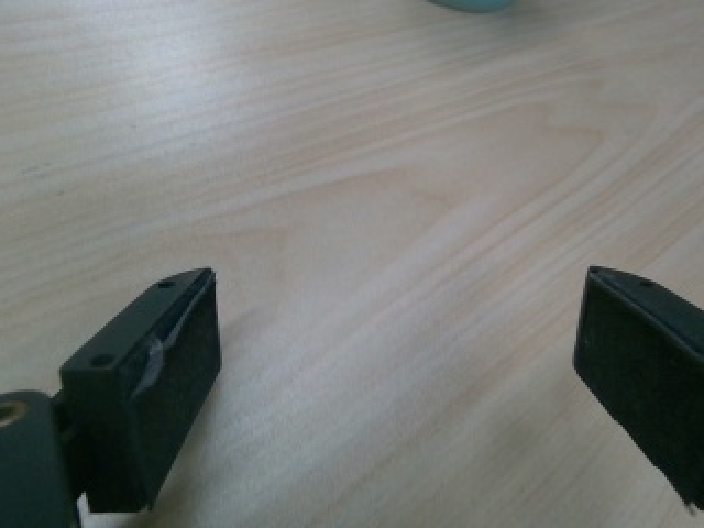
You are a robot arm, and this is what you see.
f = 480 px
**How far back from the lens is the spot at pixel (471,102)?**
Somewhere near 0.179 meters.

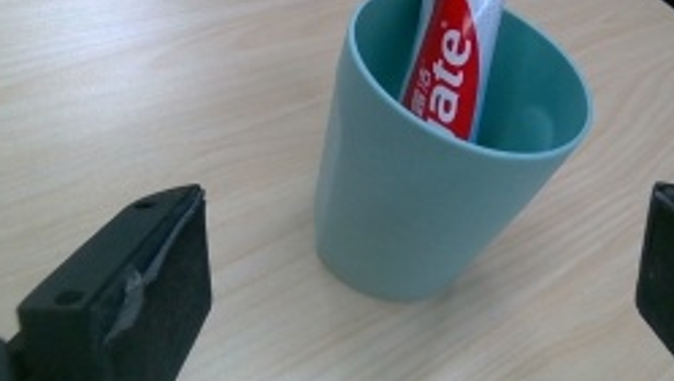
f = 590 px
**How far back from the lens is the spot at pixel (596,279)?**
Somewhere near 0.281 meters.

